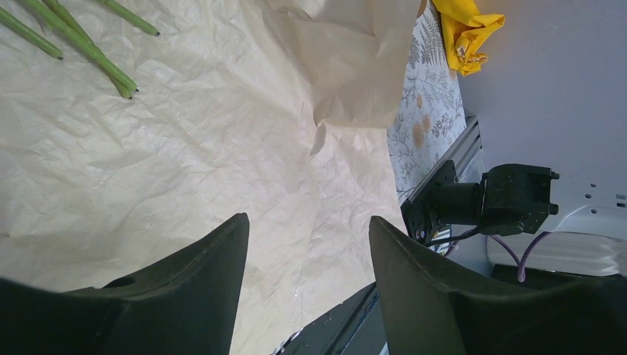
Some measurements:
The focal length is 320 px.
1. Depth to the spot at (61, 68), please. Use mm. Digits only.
160
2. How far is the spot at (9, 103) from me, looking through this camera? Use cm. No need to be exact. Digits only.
14
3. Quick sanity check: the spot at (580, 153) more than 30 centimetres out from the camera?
Yes
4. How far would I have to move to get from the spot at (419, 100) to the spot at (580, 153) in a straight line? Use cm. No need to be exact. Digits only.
40
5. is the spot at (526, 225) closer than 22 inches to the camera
Yes
